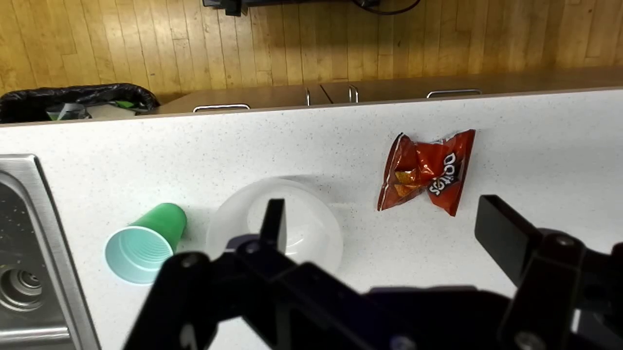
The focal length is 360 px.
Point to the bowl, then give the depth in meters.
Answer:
(311, 214), 0.601 meters

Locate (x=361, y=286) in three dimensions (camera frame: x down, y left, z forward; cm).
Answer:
(20.3, -8.8, 65.7)

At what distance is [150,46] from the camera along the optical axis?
124.3 cm

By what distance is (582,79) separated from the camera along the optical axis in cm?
107.8

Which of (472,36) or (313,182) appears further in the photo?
(472,36)

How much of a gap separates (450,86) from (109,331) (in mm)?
1069

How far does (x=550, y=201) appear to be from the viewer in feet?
2.004

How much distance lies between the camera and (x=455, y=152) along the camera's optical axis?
0.509 meters

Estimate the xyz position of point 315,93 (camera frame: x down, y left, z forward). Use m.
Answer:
(-0.260, -0.004, 1.123)

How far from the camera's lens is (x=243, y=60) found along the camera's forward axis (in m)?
1.266

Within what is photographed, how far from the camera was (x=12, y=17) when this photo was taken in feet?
3.953

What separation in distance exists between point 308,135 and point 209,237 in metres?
0.217

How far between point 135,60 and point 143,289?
92.6 cm

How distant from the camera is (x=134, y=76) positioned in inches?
50.09

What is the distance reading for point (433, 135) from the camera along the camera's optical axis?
56.4 cm

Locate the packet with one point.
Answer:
(426,170)

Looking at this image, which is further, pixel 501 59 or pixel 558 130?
pixel 501 59

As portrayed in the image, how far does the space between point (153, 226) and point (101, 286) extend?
255 millimetres

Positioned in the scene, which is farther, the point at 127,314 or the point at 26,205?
the point at 127,314
